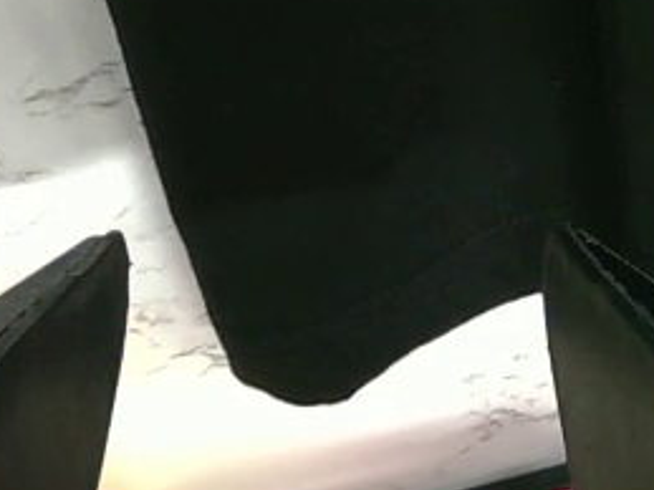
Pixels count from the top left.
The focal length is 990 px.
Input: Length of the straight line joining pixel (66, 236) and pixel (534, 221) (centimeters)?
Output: 8.8 centimeters.
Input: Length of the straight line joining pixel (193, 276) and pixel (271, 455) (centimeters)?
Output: 7.2 centimeters.
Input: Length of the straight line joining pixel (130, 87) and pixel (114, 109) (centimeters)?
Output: 0.5 centimeters.
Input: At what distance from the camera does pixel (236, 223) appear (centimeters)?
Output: 17.3 centimeters.
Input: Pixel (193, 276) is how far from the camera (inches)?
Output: 7.6 inches.
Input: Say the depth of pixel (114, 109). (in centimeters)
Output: 15.8 centimeters.
